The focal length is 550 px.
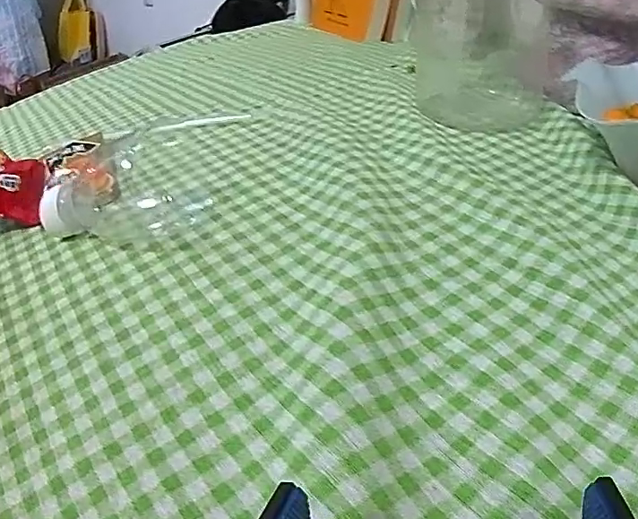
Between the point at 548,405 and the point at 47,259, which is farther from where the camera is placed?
the point at 47,259

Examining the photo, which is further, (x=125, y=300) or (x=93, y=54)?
(x=93, y=54)

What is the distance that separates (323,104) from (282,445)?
334 mm

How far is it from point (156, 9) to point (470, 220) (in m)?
1.724

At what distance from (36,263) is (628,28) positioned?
45.5cm

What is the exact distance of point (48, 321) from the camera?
0.253 metres

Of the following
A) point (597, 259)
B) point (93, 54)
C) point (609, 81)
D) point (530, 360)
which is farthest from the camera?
point (93, 54)

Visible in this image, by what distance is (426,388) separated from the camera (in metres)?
0.197

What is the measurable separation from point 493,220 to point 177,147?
24.4cm

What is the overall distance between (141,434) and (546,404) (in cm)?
15.1

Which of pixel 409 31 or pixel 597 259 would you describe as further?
pixel 409 31

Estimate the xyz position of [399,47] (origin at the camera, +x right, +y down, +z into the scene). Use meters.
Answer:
(0.082, -0.248, 0.609)

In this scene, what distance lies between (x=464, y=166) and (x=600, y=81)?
0.431ft

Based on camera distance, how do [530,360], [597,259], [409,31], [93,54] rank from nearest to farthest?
[530,360] < [597,259] < [409,31] < [93,54]

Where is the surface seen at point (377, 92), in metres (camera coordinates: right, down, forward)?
(0.046, -0.146, 0.467)

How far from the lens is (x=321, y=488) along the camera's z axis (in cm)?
16.2

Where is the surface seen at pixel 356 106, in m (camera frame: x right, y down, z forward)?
(0.026, -0.126, 0.445)

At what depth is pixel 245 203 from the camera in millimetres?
323

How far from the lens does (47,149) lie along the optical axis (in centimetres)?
45.6

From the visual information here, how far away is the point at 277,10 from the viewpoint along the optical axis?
3.223 feet

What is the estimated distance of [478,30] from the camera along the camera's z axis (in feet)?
1.206

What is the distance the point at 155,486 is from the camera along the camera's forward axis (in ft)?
0.566

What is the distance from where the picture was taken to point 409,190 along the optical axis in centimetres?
31.7
